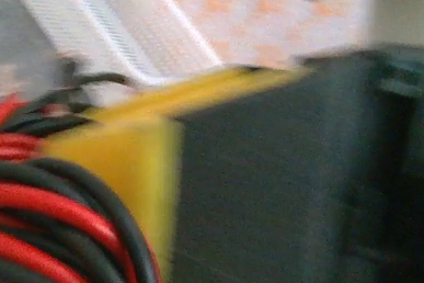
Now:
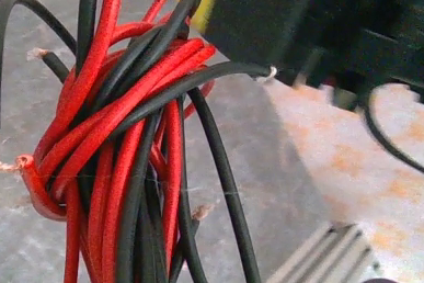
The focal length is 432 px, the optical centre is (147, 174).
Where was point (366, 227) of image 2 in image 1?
out of view
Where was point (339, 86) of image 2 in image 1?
moved
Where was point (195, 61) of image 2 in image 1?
moved
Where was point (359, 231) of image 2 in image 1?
out of view
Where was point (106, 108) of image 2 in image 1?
moved
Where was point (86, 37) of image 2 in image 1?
moved
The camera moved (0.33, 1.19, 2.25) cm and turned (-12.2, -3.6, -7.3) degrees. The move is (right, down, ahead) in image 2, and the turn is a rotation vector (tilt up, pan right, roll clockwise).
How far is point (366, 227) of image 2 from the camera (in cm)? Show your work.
Same point in image 1: out of view, so can't triangulate
Depth ≈ 70.2 cm
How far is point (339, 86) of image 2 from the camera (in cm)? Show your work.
Same point in image 1: it moved, so can't triangulate
Depth ≈ 17.0 cm
